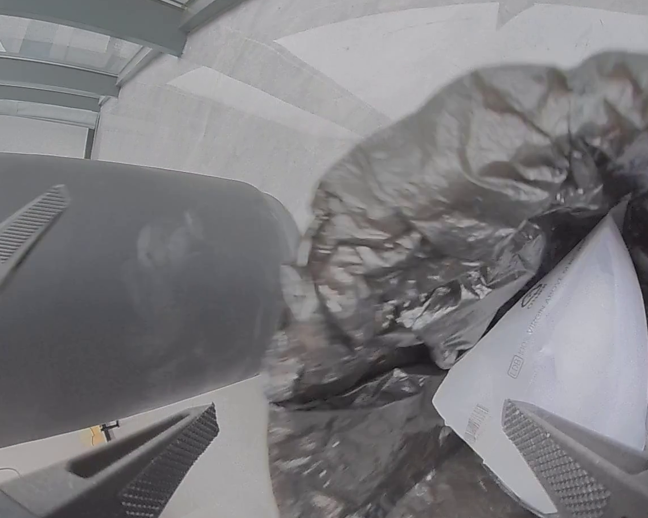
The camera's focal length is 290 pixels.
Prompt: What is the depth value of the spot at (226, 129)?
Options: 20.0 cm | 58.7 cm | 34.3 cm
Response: 58.7 cm

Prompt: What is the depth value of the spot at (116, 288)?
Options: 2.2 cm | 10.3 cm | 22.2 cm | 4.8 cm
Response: 22.2 cm

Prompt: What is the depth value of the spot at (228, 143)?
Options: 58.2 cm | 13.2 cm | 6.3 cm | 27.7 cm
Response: 58.2 cm

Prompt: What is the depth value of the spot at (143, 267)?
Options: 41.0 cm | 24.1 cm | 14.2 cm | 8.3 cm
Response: 24.1 cm

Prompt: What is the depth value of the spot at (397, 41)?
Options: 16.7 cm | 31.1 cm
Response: 31.1 cm

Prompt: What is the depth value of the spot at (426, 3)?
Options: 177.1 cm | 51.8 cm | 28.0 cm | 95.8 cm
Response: 28.0 cm

